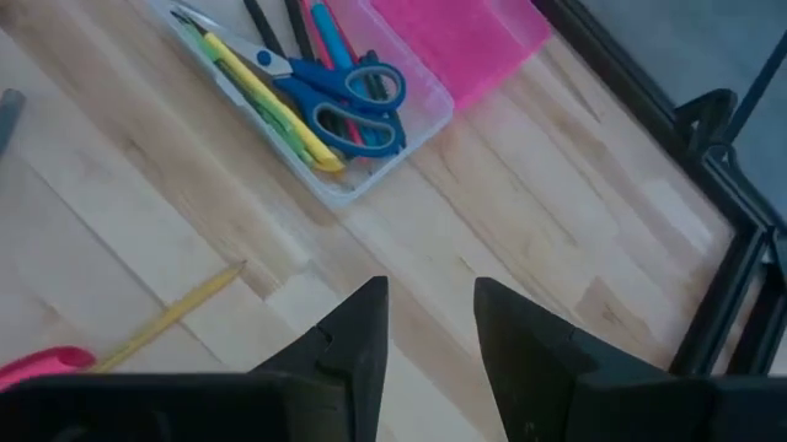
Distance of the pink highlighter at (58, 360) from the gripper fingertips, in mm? About 237 millimeters.
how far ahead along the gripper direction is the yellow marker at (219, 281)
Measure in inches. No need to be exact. Approx. 6 inches.
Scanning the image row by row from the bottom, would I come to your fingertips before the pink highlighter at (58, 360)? No.
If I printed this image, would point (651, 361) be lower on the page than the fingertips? Yes.
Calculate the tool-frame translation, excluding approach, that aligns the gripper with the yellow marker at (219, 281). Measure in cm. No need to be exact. It's 13 centimeters left and 7 centimeters down in the gripper's frame.
